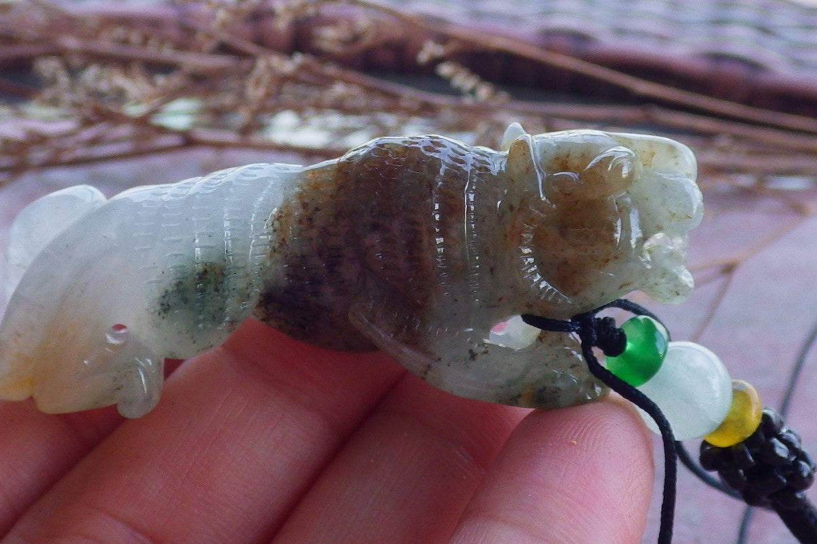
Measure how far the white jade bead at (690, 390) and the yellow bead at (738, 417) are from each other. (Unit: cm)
0.5 cm
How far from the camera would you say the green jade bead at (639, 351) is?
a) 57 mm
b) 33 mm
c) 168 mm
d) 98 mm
d
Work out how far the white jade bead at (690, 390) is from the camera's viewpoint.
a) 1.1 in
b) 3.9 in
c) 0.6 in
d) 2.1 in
b
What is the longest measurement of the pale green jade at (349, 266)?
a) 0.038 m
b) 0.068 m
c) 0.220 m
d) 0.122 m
b
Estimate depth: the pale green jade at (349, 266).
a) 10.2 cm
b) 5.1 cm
a
